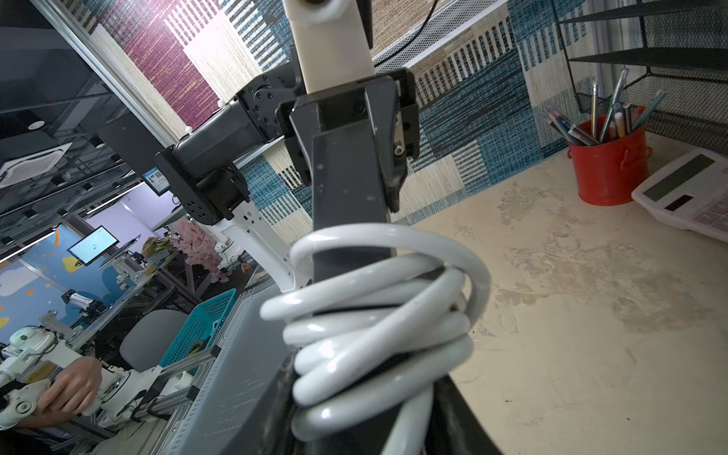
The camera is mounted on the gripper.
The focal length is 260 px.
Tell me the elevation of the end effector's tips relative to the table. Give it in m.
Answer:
approx. 0.316 m
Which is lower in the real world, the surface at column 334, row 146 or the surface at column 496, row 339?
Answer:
the surface at column 496, row 339
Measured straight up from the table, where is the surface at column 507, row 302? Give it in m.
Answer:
approx. 0.000 m
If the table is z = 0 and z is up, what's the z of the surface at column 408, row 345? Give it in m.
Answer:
approx. 0.334 m
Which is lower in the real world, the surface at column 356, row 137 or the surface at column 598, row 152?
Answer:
the surface at column 598, row 152
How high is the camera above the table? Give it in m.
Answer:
approx. 0.394 m
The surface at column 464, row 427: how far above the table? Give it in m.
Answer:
approx. 0.327 m
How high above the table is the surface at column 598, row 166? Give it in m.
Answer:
approx. 0.079 m
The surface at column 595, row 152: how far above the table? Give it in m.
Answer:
approx. 0.105 m
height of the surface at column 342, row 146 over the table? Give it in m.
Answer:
approx. 0.371 m
